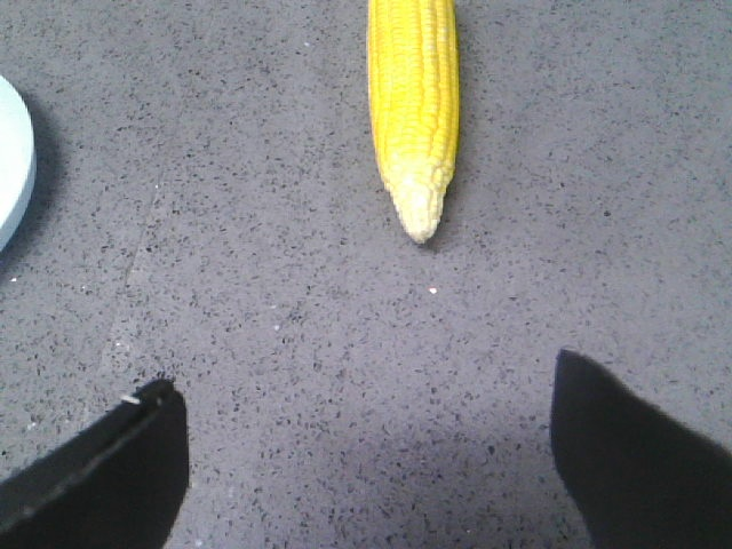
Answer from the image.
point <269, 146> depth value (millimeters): 316
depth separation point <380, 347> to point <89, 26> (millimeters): 104
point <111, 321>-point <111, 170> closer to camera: point <111, 321>
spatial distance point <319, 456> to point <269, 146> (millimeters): 170
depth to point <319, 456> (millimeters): 235
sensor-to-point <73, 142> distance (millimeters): 316
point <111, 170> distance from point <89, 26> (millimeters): 121
